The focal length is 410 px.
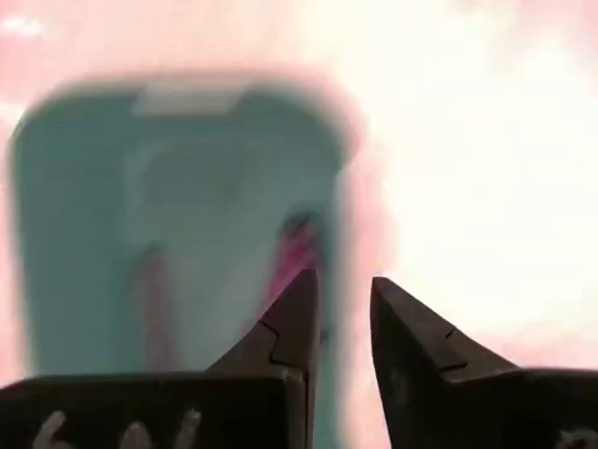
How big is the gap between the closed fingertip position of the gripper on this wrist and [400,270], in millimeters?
160

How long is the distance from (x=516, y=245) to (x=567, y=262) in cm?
4.2

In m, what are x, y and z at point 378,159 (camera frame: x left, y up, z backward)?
(-0.049, 0.041, -0.249)

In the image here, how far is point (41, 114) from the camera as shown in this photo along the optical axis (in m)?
0.247

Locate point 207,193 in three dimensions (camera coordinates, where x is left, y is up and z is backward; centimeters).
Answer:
(5.5, 1.9, -24.5)

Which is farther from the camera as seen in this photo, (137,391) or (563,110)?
(563,110)

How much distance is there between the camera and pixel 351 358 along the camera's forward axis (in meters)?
0.263

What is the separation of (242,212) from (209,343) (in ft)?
0.294

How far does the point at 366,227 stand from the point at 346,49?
0.354ft

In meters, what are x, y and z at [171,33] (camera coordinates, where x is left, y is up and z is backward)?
(0.076, 0.113, -0.239)

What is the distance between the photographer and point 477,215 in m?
0.260

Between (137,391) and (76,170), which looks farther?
(76,170)

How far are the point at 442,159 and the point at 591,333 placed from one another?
6.64 inches

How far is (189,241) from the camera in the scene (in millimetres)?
250

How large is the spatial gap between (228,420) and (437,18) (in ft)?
0.865

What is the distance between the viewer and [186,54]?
0.786 feet

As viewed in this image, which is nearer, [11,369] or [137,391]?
[137,391]

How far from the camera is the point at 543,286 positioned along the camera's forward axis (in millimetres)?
271

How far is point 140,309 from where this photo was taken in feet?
0.856

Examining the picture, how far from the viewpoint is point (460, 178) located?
0.256 m

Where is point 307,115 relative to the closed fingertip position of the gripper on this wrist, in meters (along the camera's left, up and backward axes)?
(0.007, 0.085, -0.133)

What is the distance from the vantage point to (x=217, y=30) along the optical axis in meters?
0.237

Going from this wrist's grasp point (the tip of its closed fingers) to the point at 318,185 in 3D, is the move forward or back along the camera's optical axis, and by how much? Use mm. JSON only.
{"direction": "forward", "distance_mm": 138}

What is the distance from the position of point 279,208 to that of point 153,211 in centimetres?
7.8

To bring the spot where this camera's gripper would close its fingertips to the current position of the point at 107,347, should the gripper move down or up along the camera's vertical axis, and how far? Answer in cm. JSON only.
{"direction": "down", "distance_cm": 6.0}
